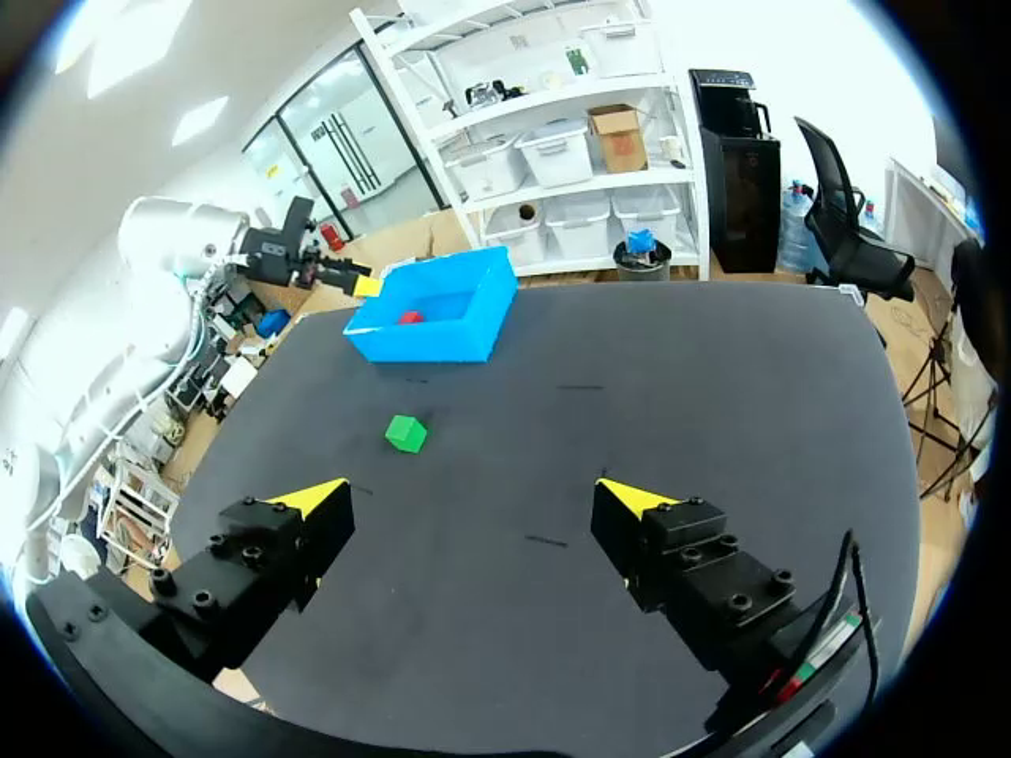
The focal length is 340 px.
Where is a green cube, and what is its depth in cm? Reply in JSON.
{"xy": [408, 431], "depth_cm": 34.9}
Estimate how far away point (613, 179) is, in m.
1.117
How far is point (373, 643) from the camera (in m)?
0.219
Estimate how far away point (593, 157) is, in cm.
122.8
